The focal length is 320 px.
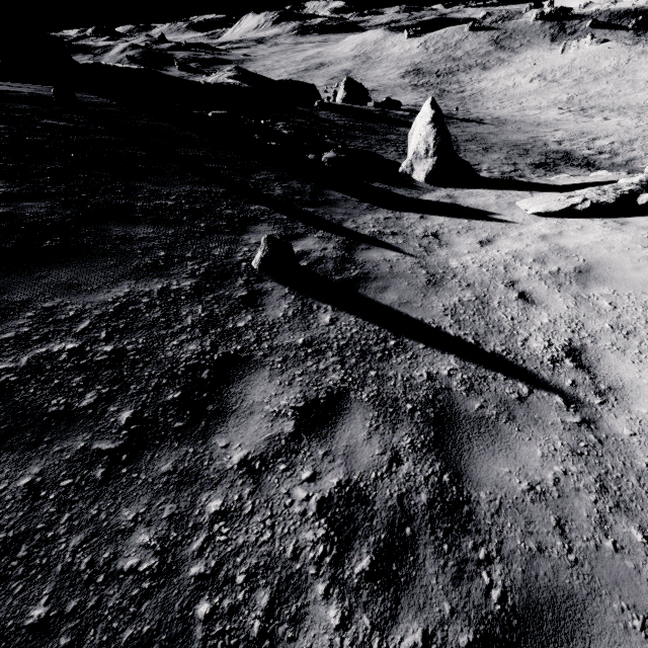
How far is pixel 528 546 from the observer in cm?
225

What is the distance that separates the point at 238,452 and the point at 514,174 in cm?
1877

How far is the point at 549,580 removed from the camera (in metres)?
2.10

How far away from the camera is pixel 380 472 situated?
8.43 feet

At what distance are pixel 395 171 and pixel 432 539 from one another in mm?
13595

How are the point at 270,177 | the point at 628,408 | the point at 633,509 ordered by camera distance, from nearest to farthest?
the point at 633,509, the point at 628,408, the point at 270,177

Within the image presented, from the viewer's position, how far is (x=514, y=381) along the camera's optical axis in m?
3.63

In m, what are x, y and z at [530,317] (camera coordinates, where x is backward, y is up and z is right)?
(-4.66, 0.09, 2.97)

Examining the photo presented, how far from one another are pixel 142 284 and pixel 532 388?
476 cm

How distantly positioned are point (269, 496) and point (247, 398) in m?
0.92

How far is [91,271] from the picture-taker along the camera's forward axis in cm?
404

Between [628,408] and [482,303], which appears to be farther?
[482,303]

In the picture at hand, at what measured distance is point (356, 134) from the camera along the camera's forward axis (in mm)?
19297

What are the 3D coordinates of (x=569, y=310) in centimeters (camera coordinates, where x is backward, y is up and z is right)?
(-471, 20, 357)

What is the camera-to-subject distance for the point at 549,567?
2162 millimetres

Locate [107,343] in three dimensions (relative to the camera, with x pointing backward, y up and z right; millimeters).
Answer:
(-3178, -194, -2120)

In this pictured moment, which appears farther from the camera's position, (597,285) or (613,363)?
(597,285)

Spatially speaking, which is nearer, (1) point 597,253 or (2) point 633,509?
(2) point 633,509

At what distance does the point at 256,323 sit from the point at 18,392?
7.06ft

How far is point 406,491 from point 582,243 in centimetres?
645

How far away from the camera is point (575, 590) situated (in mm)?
2070

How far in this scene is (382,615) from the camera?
6.12 feet

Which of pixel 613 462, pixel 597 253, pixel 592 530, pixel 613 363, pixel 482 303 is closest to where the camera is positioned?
pixel 592 530
